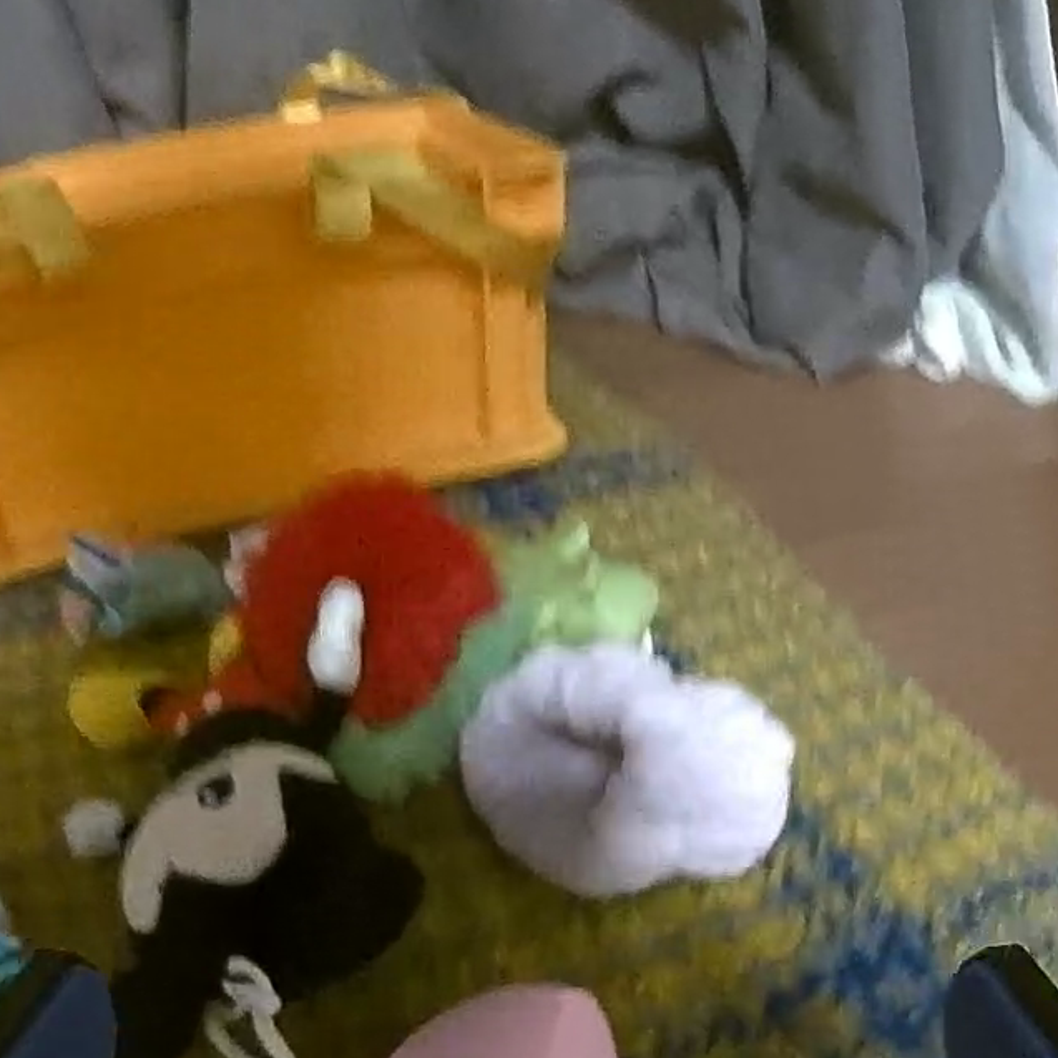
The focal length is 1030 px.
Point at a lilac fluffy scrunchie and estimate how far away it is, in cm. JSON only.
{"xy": [628, 784], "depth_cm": 23.8}
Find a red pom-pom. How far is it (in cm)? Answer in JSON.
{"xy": [371, 582], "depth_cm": 27.2}
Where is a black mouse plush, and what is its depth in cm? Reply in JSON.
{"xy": [263, 859], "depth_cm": 21.2}
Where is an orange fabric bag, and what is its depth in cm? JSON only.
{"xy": [213, 341], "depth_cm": 36.5}
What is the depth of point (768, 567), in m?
0.388
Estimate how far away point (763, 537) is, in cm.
40.5
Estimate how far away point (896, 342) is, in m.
0.539
